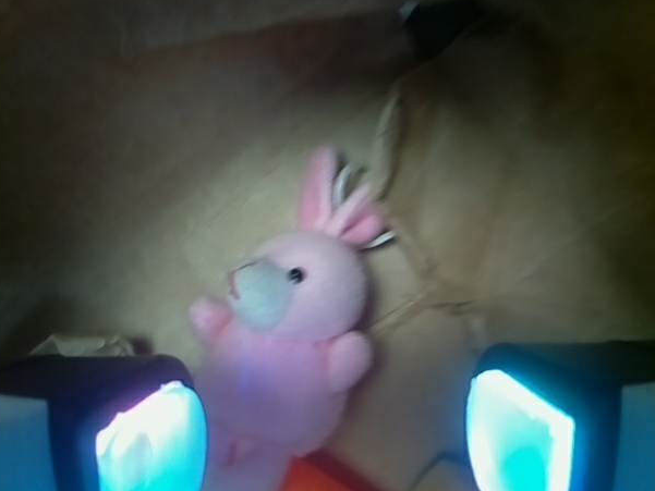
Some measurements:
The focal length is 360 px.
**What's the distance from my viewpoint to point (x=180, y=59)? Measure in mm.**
103 mm

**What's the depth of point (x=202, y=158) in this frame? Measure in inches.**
4.9 in

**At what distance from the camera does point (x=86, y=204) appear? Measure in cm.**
11.7 cm

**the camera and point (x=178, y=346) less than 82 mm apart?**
No

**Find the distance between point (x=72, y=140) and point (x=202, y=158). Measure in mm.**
40 mm

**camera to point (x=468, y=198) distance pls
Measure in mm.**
117 mm

